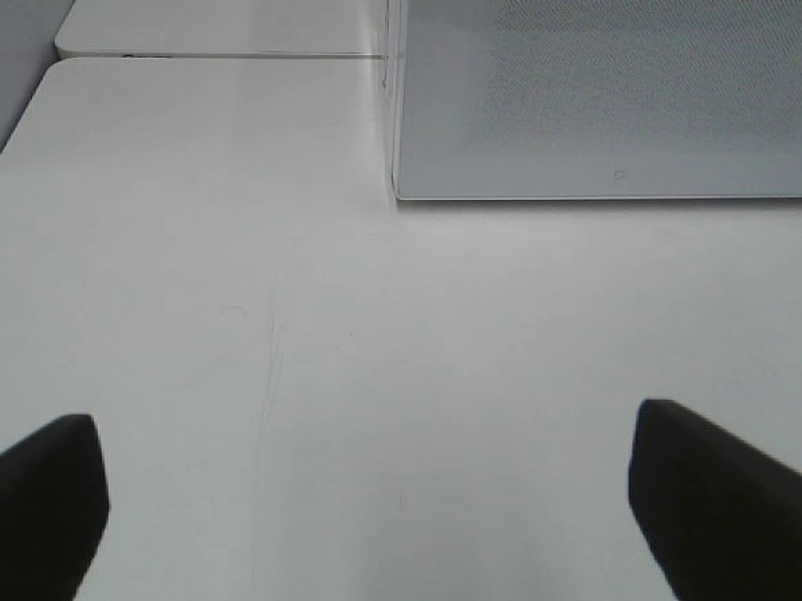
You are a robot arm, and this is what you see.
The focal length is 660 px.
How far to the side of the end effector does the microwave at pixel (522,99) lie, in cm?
About 11.0 centimetres to the right.
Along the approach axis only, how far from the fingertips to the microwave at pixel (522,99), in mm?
I'd say 388 millimetres.
